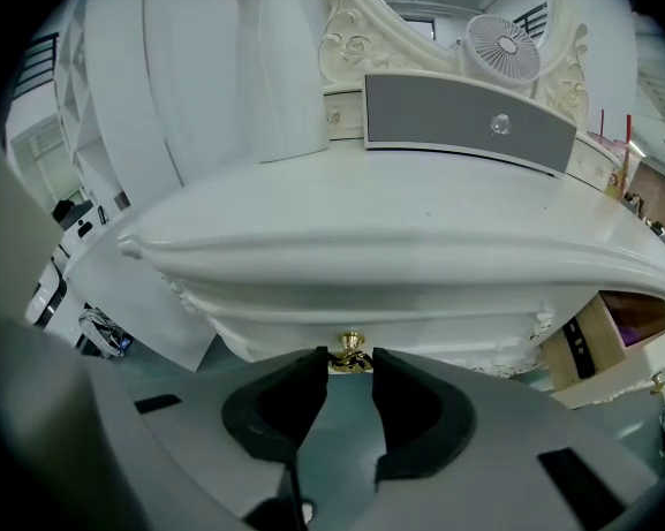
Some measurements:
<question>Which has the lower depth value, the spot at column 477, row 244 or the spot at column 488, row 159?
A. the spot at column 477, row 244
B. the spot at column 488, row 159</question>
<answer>A</answer>
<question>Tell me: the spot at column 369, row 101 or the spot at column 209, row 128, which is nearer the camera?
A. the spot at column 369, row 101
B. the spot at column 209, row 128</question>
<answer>A</answer>
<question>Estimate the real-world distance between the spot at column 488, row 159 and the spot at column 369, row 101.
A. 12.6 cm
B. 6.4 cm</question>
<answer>A</answer>
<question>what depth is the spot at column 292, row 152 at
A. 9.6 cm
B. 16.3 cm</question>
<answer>B</answer>
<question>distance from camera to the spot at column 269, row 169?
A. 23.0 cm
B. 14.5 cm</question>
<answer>B</answer>
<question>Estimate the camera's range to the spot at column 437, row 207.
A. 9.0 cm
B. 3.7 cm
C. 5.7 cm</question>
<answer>C</answer>
